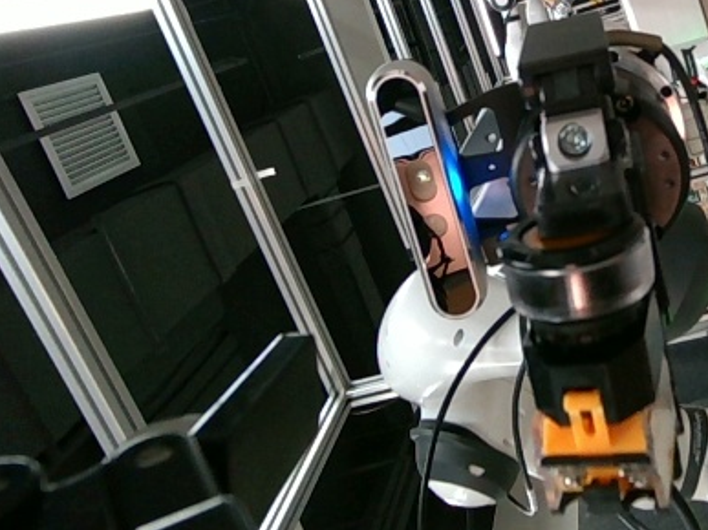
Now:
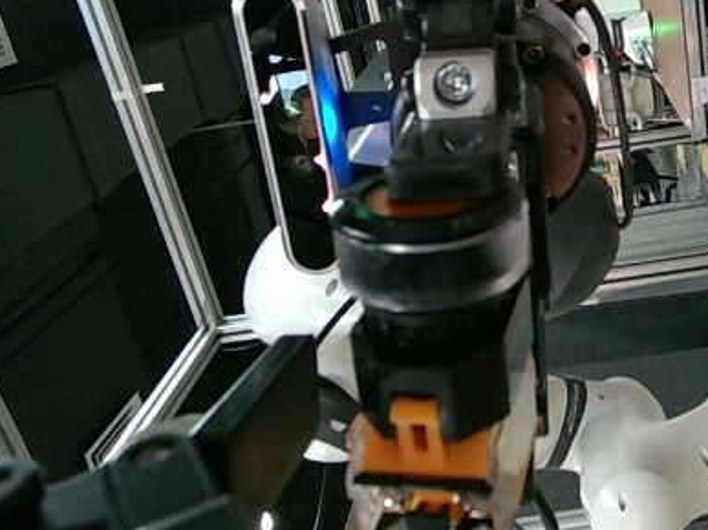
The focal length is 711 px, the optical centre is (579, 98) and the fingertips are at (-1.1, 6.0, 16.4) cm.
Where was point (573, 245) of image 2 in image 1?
[679, 271]
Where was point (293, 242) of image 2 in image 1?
[435, 291]
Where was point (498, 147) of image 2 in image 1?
[618, 187]
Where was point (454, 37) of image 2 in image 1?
[567, 102]
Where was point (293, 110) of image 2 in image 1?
[424, 178]
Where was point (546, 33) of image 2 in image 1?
[631, 82]
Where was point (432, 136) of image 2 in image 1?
[562, 184]
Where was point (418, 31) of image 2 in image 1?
[537, 102]
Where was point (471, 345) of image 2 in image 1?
[619, 344]
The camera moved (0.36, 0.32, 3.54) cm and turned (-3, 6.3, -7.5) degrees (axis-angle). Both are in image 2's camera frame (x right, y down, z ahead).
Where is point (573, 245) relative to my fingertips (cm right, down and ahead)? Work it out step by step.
Same point in image 1: (679, 271)
Lens distortion: small
With the camera's turn undone = (679, 271) rotated by (3, -6.3, 7.5) degrees = (579, 237)
Parallax in y = 237 - 245 = -8 px, too small to triangulate
Estimated depth ≈ 40.1 cm
Right of the camera = (x - centre x) × depth / focal length = (573 - 579) × 40.1 / 711 = -0.3 cm
Down from the camera = (y - centre y) × depth / focal length = (245 - 98) × 40.1 / 711 = 8.3 cm
Offset = (right, down, depth) - fingertips = (-0.3, 8.3, 40.1) - (-1.1, 6.0, 16.4) = (0.8, 2.3, 23.7) cm
Between the fingers? no
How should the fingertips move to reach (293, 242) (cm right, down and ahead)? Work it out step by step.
Same point in image 1: (435, 291)
Lens distortion: small
With the camera's turn undone = (435, 291) rotated by (3, -6.3, 7.5) degrees = (332, 231)
Parallax in x = 332 - 293 = 39 px
Pixels from centre = 332 - 579 = -247 px
Depth = (focal length × move right - pixels from centre × move ahead) / parallax = (711 × 0.36 - (-247) × 3.54) / 39 = (255.96 - (-874.38)) / 39 = 1130.34 / 39 = 29.0 cm
Right of the camera = (x - centre x) × depth / focal length = (293 - 579) × 29.0 / 711 = -11.7 cm
Down from the camera = (y - centre y) × depth / focal length = (242 - 98) × 29.0 / 711 = 5.9 cm
Offset = (right, down, depth) - fingertips = (-11.7, 5.9, 29.0) - (-1.1, 6.0, 16.4) = (-10.6, -0.1, 12.6) cm
Between the fingers? no
